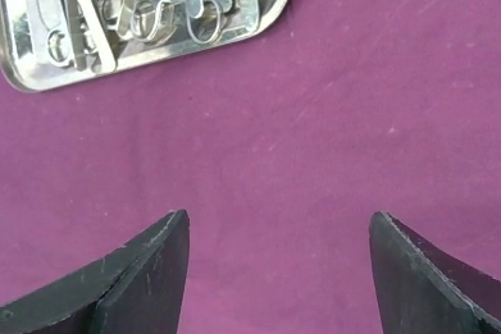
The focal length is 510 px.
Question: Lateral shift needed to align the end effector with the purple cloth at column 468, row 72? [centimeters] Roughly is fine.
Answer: Roughly 9 centimeters right.

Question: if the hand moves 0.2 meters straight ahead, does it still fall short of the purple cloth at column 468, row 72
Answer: No.

